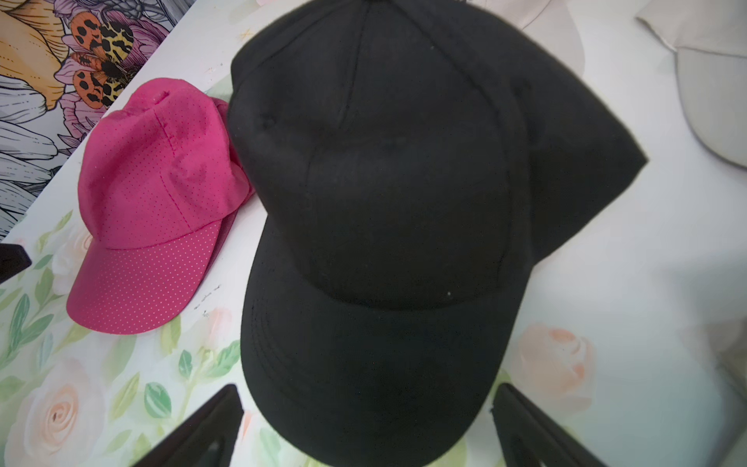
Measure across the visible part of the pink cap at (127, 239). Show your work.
Real size ≈ 22.0 cm
Endpoints: (79, 324), (208, 97)
Apparent size = sqrt((208 - 79)^2 + (324 - 97)^2) = 261 px
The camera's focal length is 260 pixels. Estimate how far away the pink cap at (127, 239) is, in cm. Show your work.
Depth = focal length * real size / apparent size = 260 * 22.0 / 261 = 21.9 cm
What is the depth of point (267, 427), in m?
0.178
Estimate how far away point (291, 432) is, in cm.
15.3
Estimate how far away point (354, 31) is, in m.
0.129
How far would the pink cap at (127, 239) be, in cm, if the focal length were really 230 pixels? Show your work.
Depth = focal length * real size / apparent size = 230 * 22.0 / 261 = 19.4 cm
